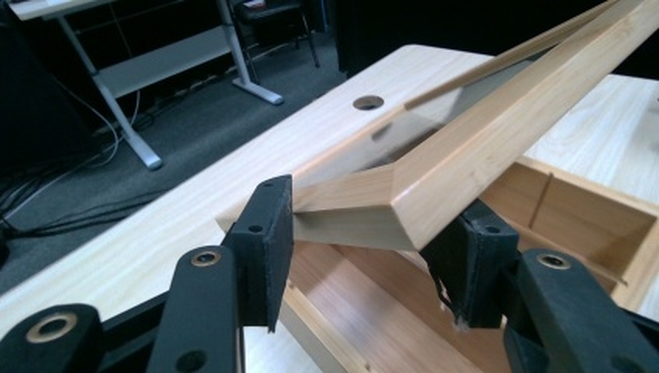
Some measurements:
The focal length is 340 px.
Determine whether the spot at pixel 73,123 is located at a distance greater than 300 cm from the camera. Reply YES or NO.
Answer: NO.
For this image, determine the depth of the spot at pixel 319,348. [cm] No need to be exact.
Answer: 21 cm.
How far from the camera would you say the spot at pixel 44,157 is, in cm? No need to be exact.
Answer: 158 cm.
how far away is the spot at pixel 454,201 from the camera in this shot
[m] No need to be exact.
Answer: 0.08 m.
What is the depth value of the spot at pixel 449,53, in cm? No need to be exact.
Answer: 66 cm.
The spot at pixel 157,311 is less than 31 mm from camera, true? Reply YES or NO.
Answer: NO.
